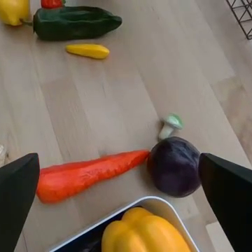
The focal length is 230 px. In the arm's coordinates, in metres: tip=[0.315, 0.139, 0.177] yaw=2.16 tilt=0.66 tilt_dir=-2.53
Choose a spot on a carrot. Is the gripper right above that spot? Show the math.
Carrot: pixel (90, 175)
Where the gripper would land: (112, 184)
Error right in the image ≈ -0.026 m
Error up in the image ≈ 0.009 m
Image right, in the arm's axes = (cos(yaw), sin(yaw)) = (cos(2.16), sin(2.16)) = (-0.556, 0.831)
Image up, in the arm's axes = (-sin(yaw), cos(yaw)) = (-0.831, -0.556)
Move = error right * image right + error up * image up = -0.026 * (-0.556, 0.831) + 0.009 * (-0.831, -0.556) = (0.007, -0.027) m
New position = tip + move = (0.315, 0.139) + (0.007, -0.027) = (0.322, 0.112) m
Length of the move = sqrt(0.007^2 + (-0.027)^2) = 0.028 m
Lined up (within 0.02 m)? 0.028 >= 0.02, so no
